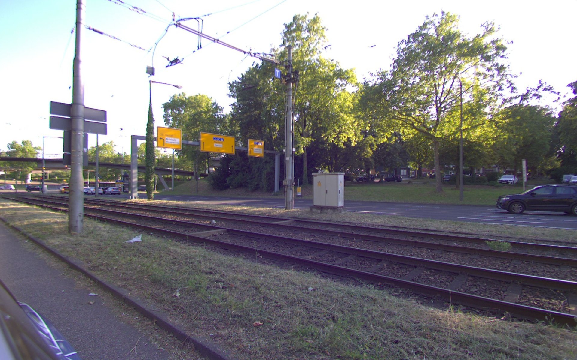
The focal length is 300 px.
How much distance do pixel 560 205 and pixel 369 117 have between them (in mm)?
17470

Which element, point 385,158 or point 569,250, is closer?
point 569,250

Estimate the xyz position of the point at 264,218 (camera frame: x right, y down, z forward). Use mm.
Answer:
(-886, 1705, 13166)

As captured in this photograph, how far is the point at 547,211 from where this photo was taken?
15.3 m

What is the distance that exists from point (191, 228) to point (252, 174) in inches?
1481

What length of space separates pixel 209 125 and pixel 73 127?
1597 inches

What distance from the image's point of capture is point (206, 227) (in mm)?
10163

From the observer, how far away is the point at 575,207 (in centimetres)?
1466

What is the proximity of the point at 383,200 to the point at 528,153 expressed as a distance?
135ft

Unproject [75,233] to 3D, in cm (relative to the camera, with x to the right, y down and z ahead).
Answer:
(-563, 143, 809)

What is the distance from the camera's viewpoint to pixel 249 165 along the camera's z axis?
5344cm

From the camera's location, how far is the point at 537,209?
1541 centimetres

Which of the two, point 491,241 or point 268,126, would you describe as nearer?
point 491,241

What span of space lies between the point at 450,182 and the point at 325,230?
43021 mm

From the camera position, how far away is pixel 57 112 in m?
8.20

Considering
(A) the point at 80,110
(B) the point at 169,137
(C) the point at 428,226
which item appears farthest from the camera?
(B) the point at 169,137

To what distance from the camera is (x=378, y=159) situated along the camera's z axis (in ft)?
178

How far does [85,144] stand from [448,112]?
1066 inches

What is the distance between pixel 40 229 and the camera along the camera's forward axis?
29.8ft

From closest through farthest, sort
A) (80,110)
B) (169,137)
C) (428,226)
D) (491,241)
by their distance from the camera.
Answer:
(491,241)
(80,110)
(428,226)
(169,137)

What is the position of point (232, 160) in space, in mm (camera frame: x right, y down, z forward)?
(-8813, -3124, 50999)

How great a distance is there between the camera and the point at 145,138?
27964 mm

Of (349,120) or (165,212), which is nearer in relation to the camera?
(165,212)
